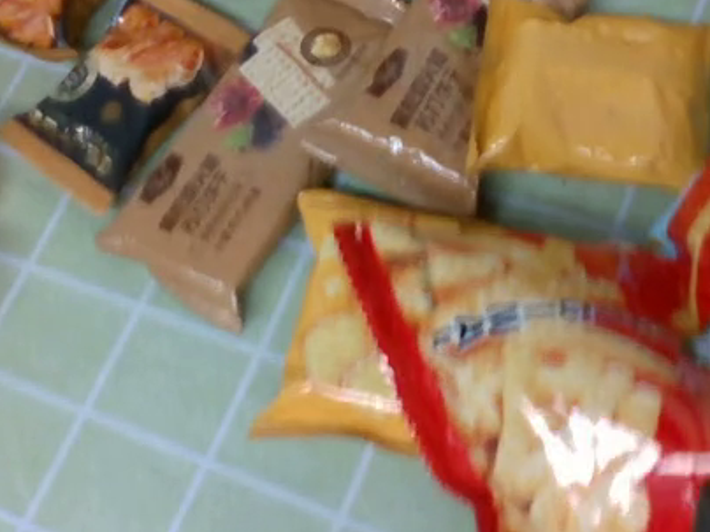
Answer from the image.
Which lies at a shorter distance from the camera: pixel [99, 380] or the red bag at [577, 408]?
red bag at [577, 408]
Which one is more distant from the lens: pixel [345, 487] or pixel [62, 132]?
pixel [62, 132]
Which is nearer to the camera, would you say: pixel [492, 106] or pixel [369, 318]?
pixel [369, 318]
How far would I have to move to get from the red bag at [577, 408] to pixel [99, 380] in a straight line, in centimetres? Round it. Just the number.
17
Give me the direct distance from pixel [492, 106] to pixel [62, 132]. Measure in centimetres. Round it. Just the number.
15
